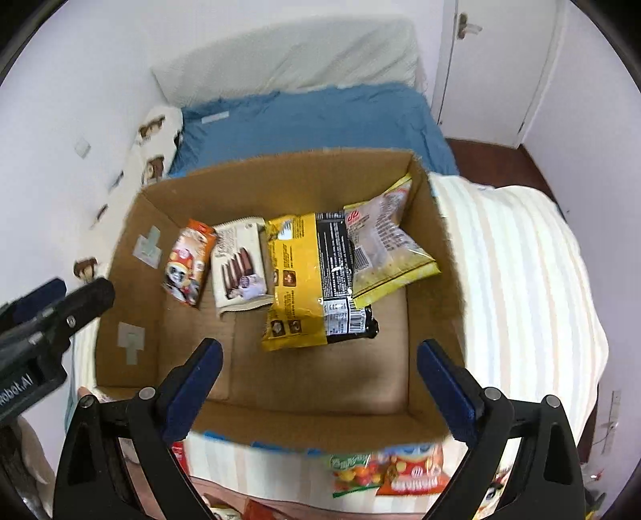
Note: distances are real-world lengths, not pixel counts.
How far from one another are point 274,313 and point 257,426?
10.7cm

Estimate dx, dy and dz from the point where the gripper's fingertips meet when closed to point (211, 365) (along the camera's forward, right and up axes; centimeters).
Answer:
(-3.7, -4.6, -0.4)

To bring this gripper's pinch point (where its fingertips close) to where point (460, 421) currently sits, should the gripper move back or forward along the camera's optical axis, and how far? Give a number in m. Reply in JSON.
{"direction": "back", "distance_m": 0.067}

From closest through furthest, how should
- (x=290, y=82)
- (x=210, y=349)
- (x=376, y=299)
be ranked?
1. (x=210, y=349)
2. (x=376, y=299)
3. (x=290, y=82)

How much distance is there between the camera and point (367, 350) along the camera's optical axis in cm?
23.8

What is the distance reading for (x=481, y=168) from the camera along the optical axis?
129.2cm

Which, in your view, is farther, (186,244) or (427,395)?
(186,244)

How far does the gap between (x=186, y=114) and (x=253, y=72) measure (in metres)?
0.45

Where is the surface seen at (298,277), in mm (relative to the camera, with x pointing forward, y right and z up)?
(236, -18, -7)

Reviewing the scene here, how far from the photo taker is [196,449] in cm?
21.6

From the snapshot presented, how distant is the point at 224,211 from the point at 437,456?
369 mm

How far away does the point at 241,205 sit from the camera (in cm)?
27.8

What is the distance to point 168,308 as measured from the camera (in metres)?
0.28

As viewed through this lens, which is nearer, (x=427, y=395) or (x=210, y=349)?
(x=210, y=349)

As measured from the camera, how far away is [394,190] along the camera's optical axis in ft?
0.71

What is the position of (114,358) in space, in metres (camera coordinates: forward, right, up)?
(0.191, -0.225, -0.097)

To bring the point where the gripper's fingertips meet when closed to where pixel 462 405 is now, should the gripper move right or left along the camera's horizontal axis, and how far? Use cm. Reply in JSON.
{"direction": "right", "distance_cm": 4.7}

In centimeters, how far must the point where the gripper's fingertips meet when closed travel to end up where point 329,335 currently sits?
11.0

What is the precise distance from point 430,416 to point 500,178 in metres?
1.75

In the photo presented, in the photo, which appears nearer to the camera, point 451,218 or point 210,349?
point 210,349

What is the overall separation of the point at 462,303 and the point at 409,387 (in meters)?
0.12

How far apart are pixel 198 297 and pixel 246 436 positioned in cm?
19.1

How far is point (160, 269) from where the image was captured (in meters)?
0.28

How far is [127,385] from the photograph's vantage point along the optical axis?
7.80 inches

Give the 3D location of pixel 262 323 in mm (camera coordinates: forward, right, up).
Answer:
(263, -61, -59)

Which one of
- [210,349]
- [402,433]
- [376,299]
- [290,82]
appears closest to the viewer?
[210,349]

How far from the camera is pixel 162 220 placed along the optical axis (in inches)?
11.16
